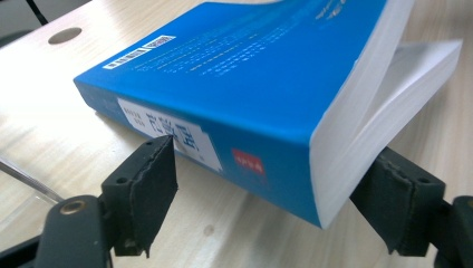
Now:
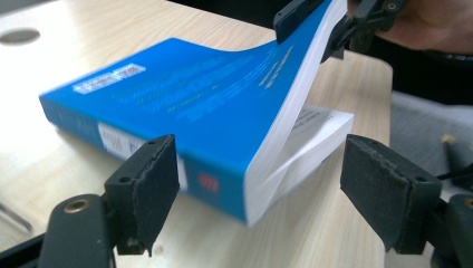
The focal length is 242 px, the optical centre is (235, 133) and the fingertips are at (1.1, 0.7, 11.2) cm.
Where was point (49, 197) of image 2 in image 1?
[92, 177]
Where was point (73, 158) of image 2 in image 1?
[112, 137]
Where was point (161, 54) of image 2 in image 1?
[192, 19]
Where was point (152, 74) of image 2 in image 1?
[182, 39]
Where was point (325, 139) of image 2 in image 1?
[426, 73]
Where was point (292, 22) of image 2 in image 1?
out of view
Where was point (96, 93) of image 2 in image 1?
[124, 66]
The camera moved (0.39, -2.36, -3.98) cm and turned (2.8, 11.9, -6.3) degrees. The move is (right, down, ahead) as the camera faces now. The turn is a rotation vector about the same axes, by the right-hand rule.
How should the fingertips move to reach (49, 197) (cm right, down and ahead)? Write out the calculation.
Match in image 1: (92, 177)
Lens distortion: small
Without the rotation = (92, 177) rotated by (-2.8, -11.9, 6.3) degrees = (6, 176)
Shift in x = 6 − 49 = -43 px
Pixels from centre = 6 − 235 = -229 px
Depth = (focal length × move right − pixels from centre × move ahead) ÷ shift = (242 × 0.39 − (-229) × (-3.98)) ÷ (-43) = (94.38 − 911.42) ÷ (-43) = -817.04 ÷ (-43) = 19.0 cm
Right of the camera ≈ -14.8 cm
Down from the camera ≈ 5.0 cm
Offset = (right, down, depth) − fingertips = (-14.8, 5.0, 19.0) − (1.1, 0.7, 11.2) = (-15.9, 4.3, 7.8) cm
Would closing now pinch that exact spot? no
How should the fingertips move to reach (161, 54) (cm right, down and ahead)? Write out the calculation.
Match in image 1: (192, 19)
Lens distortion: small
Without the rotation = (192, 19) rotated by (-2.8, -11.9, 6.3) degrees = (152, 20)
Shift in y = 20 − 54 = -34 px
Pixels from centre = 20 − 133 = -113 px
Depth = (focal length × move down − pixels from centre × move ahead) ÷ shift = (242 × (-2.36) − (-113) × (-3.98)) ÷ (-34) = (-571.12 − 449.74) ÷ (-34) = -1020.86 ÷ (-34) = 30.0 cm
Right of the camera ≈ -9.3 cm
Down from the camera ≈ -9.9 cm
Offset = (right, down, depth) − fingertips = (-9.3, -9.9, 30.0) − (1.1, 0.7, 11.2) = (-10.4, -10.6, 18.8) cm
Would closing now pinch that exact spot? no
